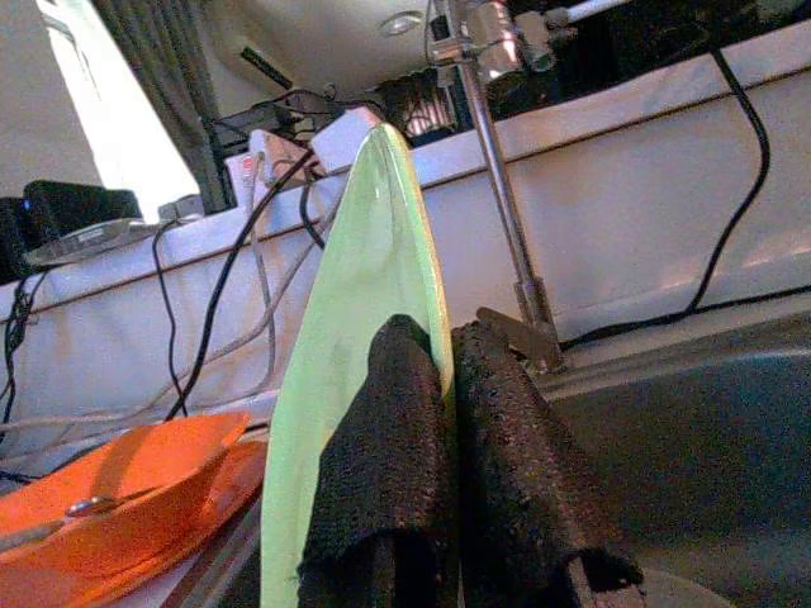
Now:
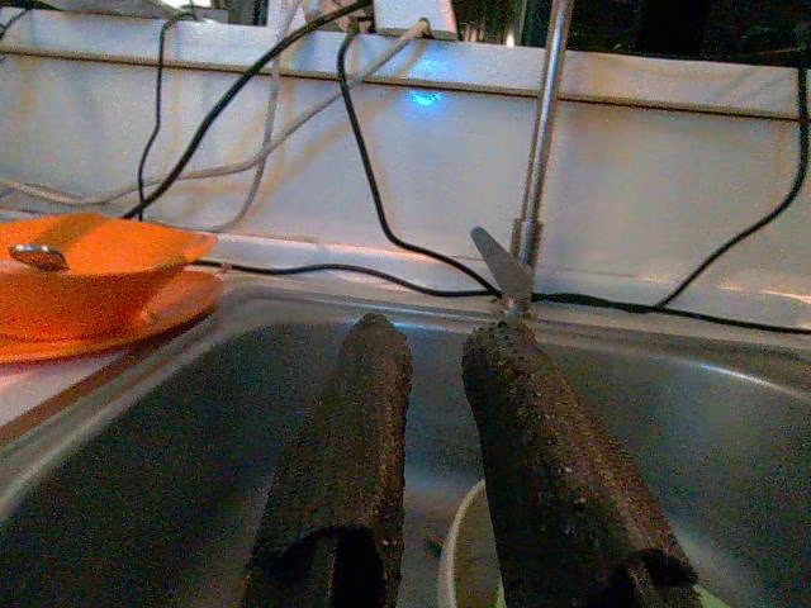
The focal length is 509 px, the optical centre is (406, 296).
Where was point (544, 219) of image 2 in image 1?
[540, 273]
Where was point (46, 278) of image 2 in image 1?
[105, 519]
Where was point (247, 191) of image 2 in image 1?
[268, 350]
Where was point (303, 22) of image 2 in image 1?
[265, 190]
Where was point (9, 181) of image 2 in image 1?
[69, 418]
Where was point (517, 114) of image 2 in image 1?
[476, 190]
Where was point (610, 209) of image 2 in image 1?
[601, 237]
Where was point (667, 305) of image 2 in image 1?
[698, 304]
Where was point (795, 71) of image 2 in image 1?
[709, 56]
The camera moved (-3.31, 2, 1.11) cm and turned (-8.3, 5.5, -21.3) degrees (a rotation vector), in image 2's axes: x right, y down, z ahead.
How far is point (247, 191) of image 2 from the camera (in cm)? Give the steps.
Same point in image 1: (268, 350)
Lens distortion: small
Without the rotation = (268, 350) rotated by (8.3, -5.5, 21.3) degrees = (218, 213)
Disparity in x = 218 - 247 = -29 px
Pixels from centre = 218 - 406 = -188 px
Depth = (focal length * move right - pixels from centre * move ahead) / disparity = (509 * (-3.31) - (-188) * 1.11) / (-29) = (-1684.79 - (-208.68)) / (-29) = -1476.11 / (-29) = 50.9 cm
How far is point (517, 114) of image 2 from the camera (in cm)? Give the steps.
Same point in image 1: (476, 190)
Lens distortion: small
Without the rotation = (476, 190) rotated by (8.3, -5.5, 21.3) degrees = (478, 139)
Disparity in x = 478 - 517 = -39 px
Pixels from centre = 478 - 406 = 72 px
Depth = (focal length * move right - pixels from centre * move ahead) / disparity = (509 * (-3.31) - 72 * 1.11) / (-39) = (-1684.79 - 79.92) / (-39) = -1764.71 / (-39) = 45.2 cm
